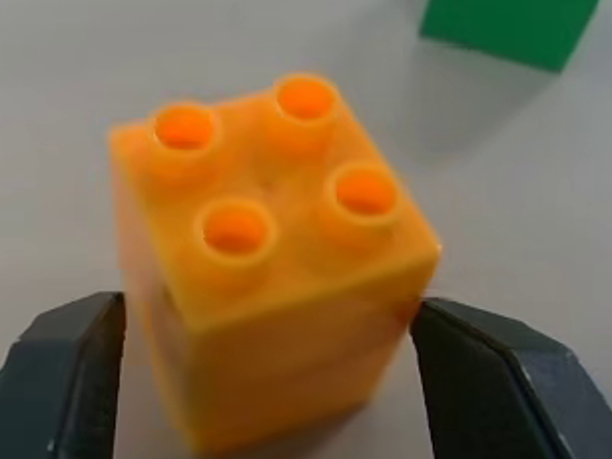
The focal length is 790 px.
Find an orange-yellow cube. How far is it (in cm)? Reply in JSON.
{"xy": [272, 252], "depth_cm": 8.3}
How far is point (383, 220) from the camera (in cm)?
8.5
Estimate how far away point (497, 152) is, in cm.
14.2
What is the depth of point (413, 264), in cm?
8.7
